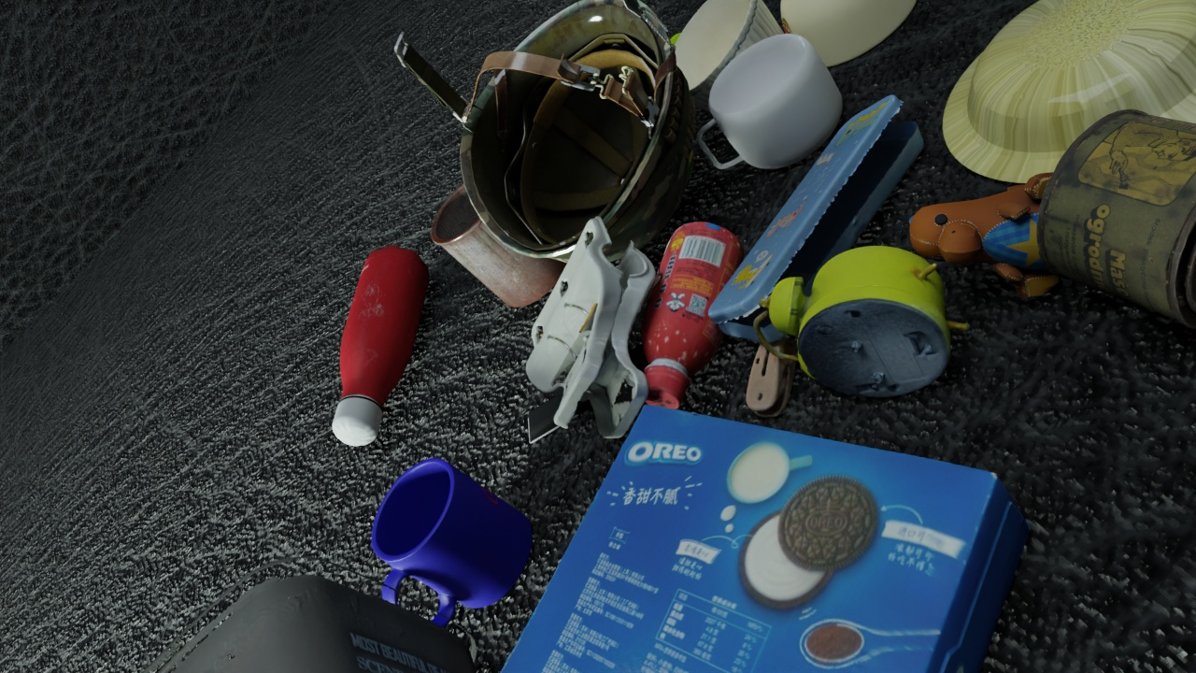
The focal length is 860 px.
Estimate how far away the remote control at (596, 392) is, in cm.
67.8
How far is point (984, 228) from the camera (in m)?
0.462
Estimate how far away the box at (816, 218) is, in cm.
59.0
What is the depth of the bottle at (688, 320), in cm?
61.6
